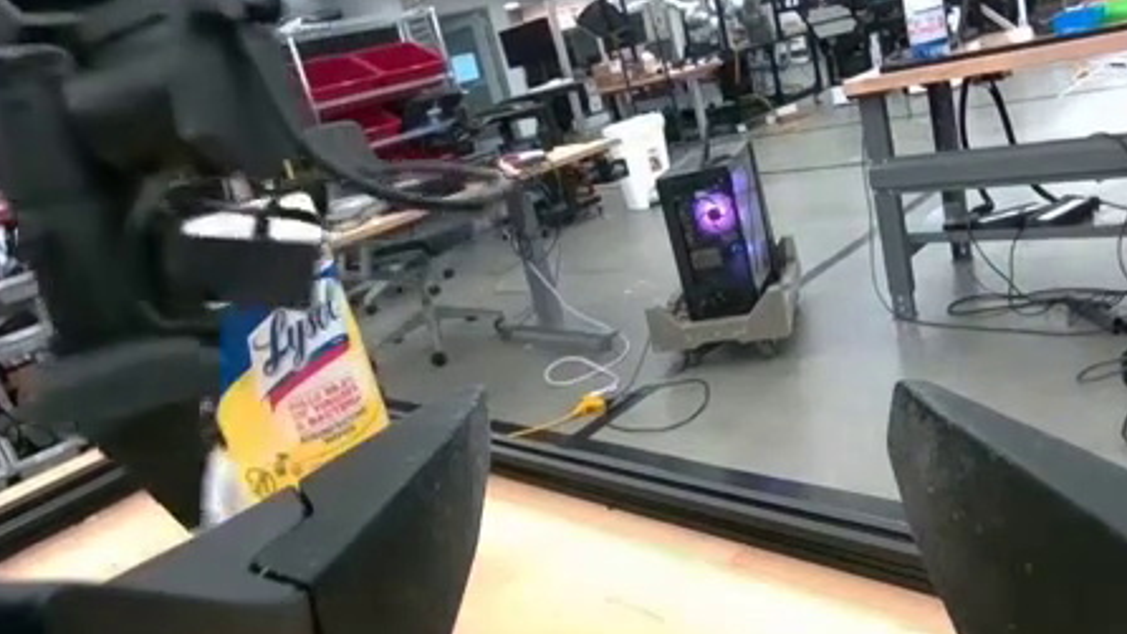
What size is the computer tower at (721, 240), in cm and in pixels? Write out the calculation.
Actual size ~ 48.6 cm
Opposite edges: (704, 165), (738, 315)
Apparent size = sqrt((738 - 704)**2 + (315 - 165)**2) = 154 px
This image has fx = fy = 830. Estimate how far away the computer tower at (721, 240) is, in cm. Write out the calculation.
Distance from the camera = focal length * actual size / apparent size = 830 * 48.6 / 154 = 261.9 cm
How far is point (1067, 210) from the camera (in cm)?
249.9
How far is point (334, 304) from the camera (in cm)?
54.3
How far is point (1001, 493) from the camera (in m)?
0.08
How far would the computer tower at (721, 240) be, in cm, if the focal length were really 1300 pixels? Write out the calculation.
Distance from the camera = focal length * actual size / apparent size = 1300 * 48.6 / 154 = 410.3 cm
